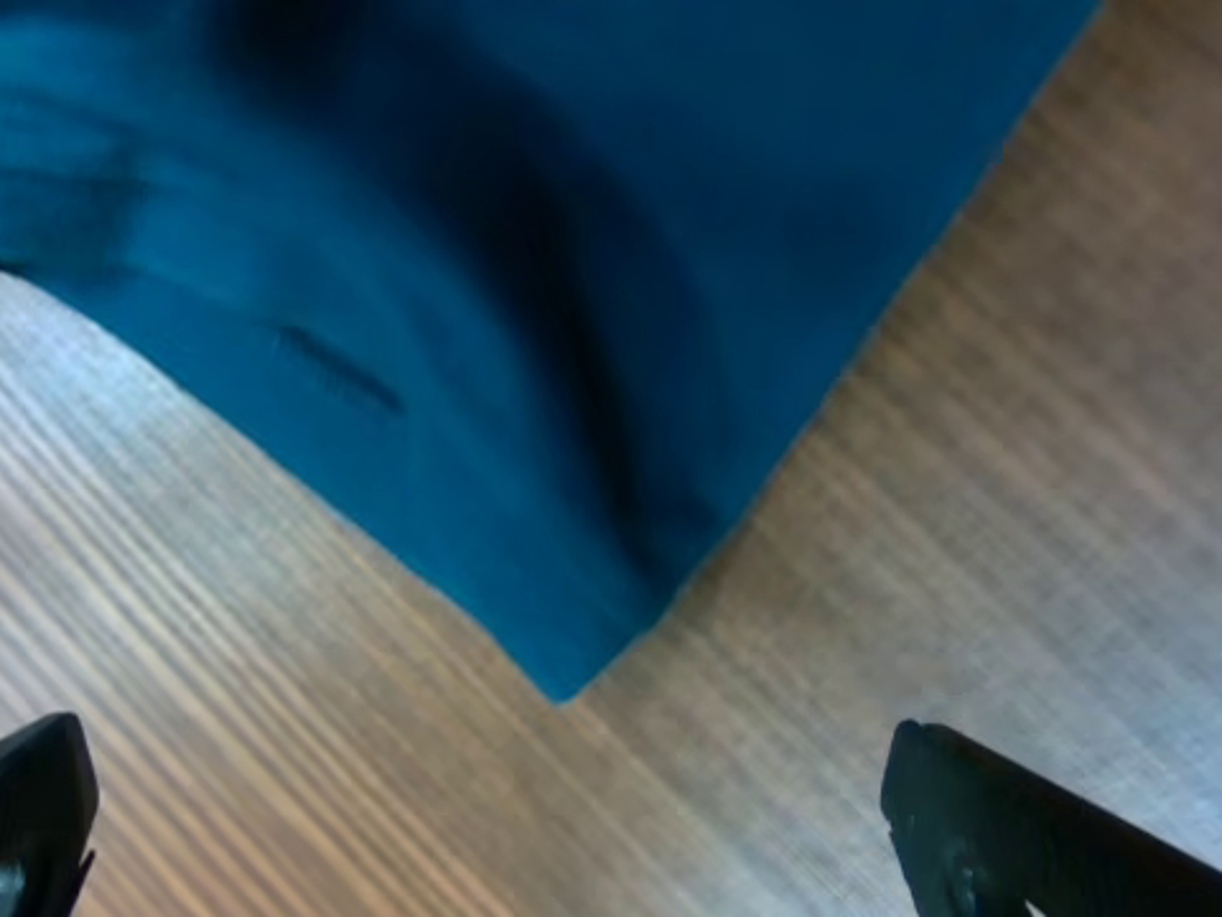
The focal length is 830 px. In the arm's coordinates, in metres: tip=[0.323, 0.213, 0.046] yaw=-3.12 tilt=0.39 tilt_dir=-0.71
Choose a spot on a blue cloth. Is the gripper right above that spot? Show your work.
Blue cloth: at (505, 240)
Spot straight below the gripper: (584, 625)
Error right in the image ≈ -0.016 m
Error up in the image ≈ 0.062 m
Image right, in the arm's axes = (cos(yaw), sin(yaw)) = (cos(-3.12), sin(-3.12)) = (-1.000, -0.022)
Image up, in the arm's axes = (-sin(yaw), cos(yaw)) = (0.022, -1.000)
Move = error right * image right + error up * image up = -0.016 * (-1.000, -0.022) + 0.062 * (0.022, -1.000) = (0.017, -0.062) m
Target = tip + move = (0.323, 0.213) + (0.017, -0.062) = (0.340, 0.151) m
Distance to move = sqrt(0.017^2 + (-0.062)^2) = 0.064 m
Lined up (within 0.02 m)? 0.064 >= 0.02, so no
